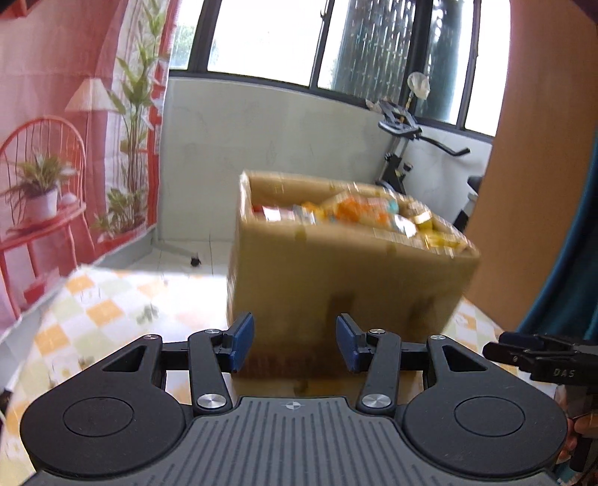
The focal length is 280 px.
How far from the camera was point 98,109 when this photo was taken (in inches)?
28.63

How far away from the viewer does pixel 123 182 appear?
101.5cm

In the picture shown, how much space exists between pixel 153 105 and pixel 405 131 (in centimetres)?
113.7

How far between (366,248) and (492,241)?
55.9 centimetres

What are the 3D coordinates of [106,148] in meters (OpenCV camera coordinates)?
(-0.731, -0.406, 0.847)

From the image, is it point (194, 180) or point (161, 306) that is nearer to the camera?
point (161, 306)

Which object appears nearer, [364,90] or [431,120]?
[431,120]

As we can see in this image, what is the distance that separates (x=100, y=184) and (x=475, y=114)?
6.429ft

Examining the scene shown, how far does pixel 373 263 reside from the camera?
264mm

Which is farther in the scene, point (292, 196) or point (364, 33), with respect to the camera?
point (364, 33)

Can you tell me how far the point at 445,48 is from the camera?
1.36 m

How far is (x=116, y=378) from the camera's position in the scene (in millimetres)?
60

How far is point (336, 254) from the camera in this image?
0.25m

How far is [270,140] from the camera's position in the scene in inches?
61.12

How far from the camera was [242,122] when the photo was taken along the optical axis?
145.4cm

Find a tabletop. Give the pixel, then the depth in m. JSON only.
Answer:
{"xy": [97, 310], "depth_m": 0.363}

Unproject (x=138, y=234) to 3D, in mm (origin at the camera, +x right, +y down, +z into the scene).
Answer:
(-755, -88, 1200)

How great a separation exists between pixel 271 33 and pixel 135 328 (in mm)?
1789
